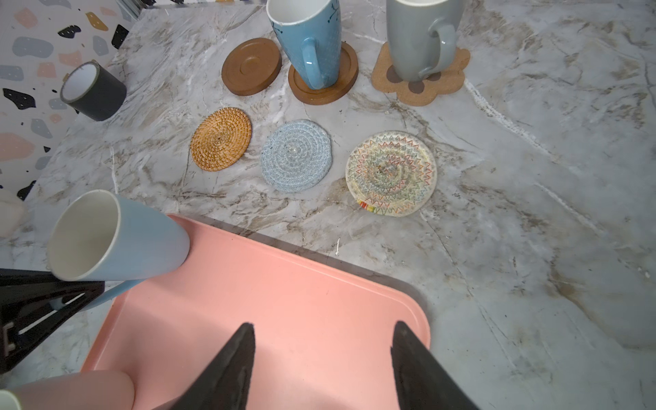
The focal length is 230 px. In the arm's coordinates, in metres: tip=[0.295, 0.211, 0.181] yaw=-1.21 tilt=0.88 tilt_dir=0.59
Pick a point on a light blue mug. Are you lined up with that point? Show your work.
Light blue mug: pixel (117, 236)
Spot straight below the gripper: (360, 314)
Error right in the image ~ -0.209 m
Error up in the image ~ 0.065 m
Image right, in the arm's axes = (cos(yaw), sin(yaw)) = (cos(-1.21), sin(-1.21)) = (0.353, -0.936)
Image up, in the arm's axes = (-sin(yaw), cos(yaw)) = (0.936, 0.353)
Move = error right * image right + error up * image up = -0.209 * (0.353, -0.936) + 0.065 * (0.936, 0.353) = (-0.013, 0.219) m
Goal = tip + move = (0.295, 0.211) + (-0.013, 0.219) = (0.282, 0.430) m
Distance to move = sqrt((-0.013)**2 + 0.219**2) = 0.219 m
Lined up (within 0.02 m)? 0.219 >= 0.02, so no
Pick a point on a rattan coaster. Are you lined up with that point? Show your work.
Rattan coaster: pixel (220, 139)
Spot straight below the gripper: (360, 314)
Error right in the image ~ -0.203 m
Error up in the image ~ 0.235 m
Image right, in the arm's axes = (cos(yaw), sin(yaw)) = (cos(-1.21), sin(-1.21)) = (0.353, -0.936)
Image up, in the arm's axes = (-sin(yaw), cos(yaw)) = (0.936, 0.353)
Move = error right * image right + error up * image up = -0.203 * (0.353, -0.936) + 0.235 * (0.936, 0.353) = (0.148, 0.273) m
Goal = tip + move = (0.295, 0.211) + (0.148, 0.273) = (0.443, 0.484) m
Distance to move = sqrt(0.148**2 + 0.273**2) = 0.311 m
Lined up (within 0.02 m)? 0.311 >= 0.02, so no
